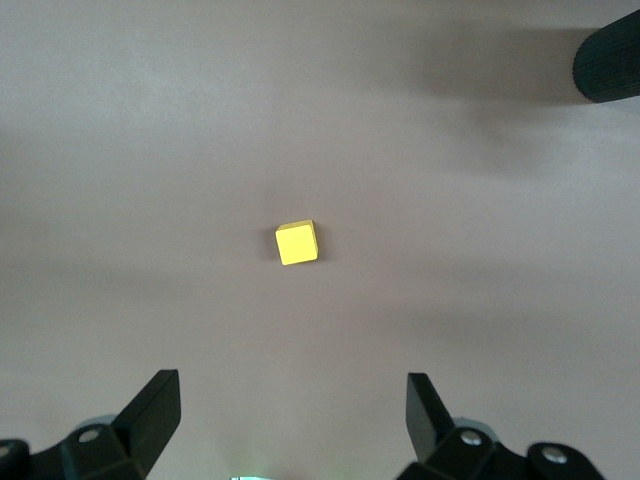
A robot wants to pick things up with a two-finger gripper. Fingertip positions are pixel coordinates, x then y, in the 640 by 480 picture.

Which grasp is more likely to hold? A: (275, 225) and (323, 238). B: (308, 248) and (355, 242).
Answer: A

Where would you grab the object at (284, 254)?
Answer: [[274, 244], [323, 235]]

